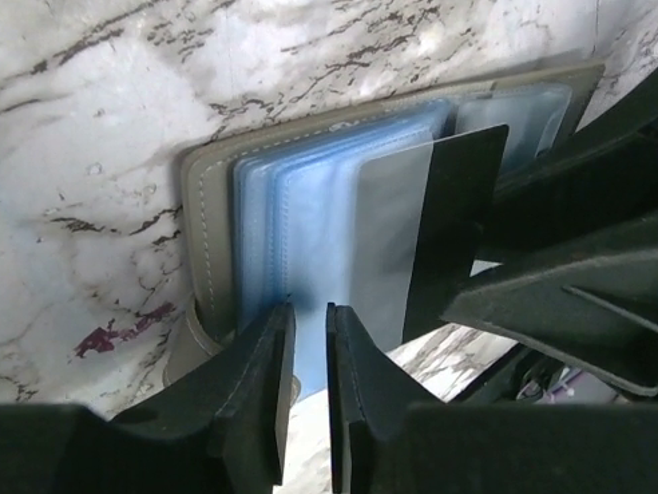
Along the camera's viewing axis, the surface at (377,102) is 5.7 in out.
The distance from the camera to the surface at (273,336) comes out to 4.5 in.
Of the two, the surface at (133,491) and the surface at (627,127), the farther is the surface at (627,127).
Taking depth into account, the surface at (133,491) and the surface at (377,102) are 4.8 in apart.
